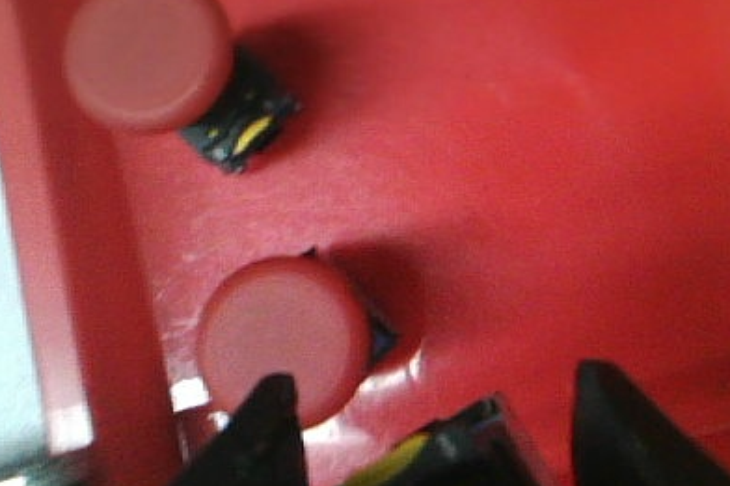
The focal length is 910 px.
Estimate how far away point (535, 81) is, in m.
0.28
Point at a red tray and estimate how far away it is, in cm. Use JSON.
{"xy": [652, 53], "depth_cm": 27.5}
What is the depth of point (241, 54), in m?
0.24
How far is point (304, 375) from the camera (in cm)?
19.6
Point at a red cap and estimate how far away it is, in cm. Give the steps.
Pixel: (148, 53)
Endpoints: (66, 49), (231, 49)
Apparent size = 231 - 66 = 165 px
Actual size ~ 3.7 cm
Depth = focal length * actual size / apparent size = 910 * 3.7 / 165 = 20.4 cm
